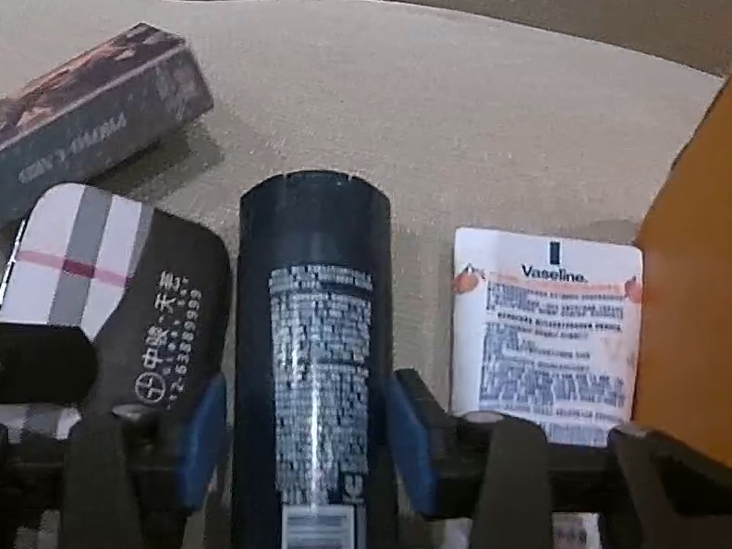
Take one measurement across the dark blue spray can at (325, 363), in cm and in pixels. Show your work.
Real size: about 3.1 cm
Edges: (236, 363), (391, 363)
Apparent size = 391 - 236 = 155 px
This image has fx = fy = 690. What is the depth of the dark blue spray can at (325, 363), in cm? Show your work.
Distance = focal length * real size / apparent size = 690 * 3.1 / 155 = 13.8 cm
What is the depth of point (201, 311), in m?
0.166
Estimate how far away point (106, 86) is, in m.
0.181
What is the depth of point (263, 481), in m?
0.121
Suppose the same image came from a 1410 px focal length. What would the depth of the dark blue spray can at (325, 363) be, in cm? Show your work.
Distance = focal length * real size / apparent size = 1410 * 3.1 / 155 = 28.2 cm
